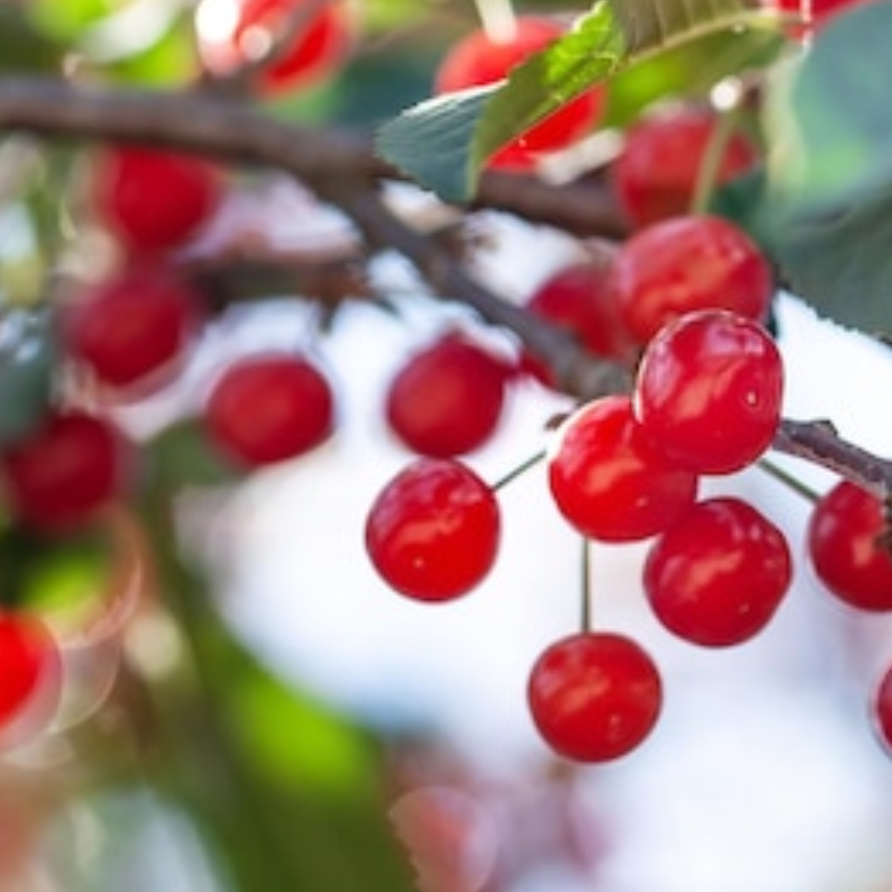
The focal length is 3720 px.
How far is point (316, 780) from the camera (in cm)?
60.4
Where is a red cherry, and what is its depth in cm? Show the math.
Position in the image: (497, 66)
Endpoints: (466, 35), (575, 141)
Span in pixels = √((575 - 466)² + (141 - 35)²) = 152 px
True span ≈ 1.9 cm
Distance = focal length × true span / span in pixels = 3720 × 1.9 / 152 = 46.5 cm
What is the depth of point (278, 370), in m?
0.485
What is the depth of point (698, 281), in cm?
37.9
